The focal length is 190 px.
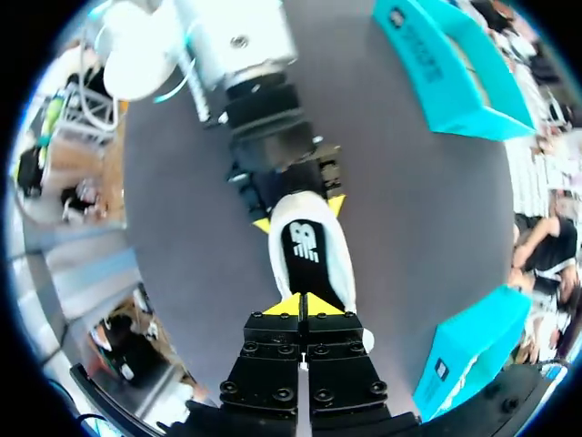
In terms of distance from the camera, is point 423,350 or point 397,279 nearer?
point 397,279

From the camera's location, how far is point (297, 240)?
0.250 meters

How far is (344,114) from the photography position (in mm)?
269

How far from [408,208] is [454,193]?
11.8 cm

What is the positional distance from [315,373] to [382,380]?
19.14 inches

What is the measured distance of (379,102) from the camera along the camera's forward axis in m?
0.265

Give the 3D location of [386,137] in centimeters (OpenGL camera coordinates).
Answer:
(13.5, 14.4, -27.3)

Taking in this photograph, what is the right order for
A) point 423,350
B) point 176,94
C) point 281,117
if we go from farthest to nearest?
point 423,350, point 176,94, point 281,117

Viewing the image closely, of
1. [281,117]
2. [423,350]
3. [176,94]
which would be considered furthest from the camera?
[423,350]

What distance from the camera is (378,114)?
0.268 metres

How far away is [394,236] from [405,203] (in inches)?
2.27

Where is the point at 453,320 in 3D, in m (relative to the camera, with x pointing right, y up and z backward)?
(0.348, -0.226, -0.302)

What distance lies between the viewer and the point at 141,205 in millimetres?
282

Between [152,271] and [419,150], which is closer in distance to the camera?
[419,150]

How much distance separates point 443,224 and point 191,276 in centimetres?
47.7

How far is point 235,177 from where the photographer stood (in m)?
0.207

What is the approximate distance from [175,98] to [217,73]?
267 mm

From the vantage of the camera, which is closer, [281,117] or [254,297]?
[281,117]

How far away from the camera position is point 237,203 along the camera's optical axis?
0.284 meters

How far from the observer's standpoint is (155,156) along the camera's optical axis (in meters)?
0.271

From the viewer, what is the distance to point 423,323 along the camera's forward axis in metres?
0.315

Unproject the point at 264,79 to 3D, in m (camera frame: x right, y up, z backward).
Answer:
(-0.035, 0.124, -0.128)

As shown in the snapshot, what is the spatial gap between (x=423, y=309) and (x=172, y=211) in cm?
52.3
